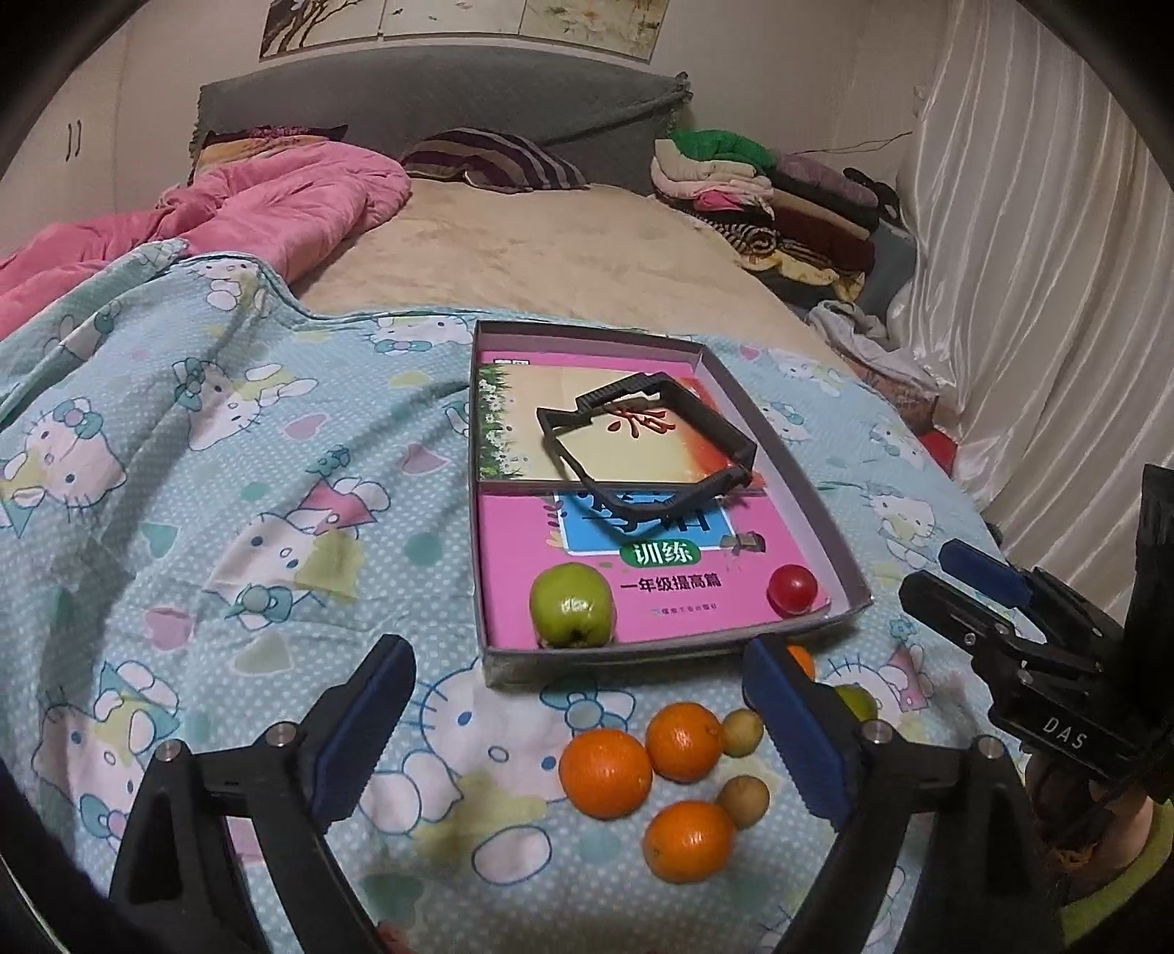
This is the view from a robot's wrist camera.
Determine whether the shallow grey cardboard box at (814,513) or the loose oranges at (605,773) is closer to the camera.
loose oranges

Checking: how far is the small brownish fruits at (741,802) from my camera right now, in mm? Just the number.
160

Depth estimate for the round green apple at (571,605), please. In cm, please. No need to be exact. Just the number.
18

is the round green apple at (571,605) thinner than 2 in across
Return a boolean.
true

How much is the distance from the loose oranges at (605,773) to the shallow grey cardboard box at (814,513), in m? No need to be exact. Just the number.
0.22

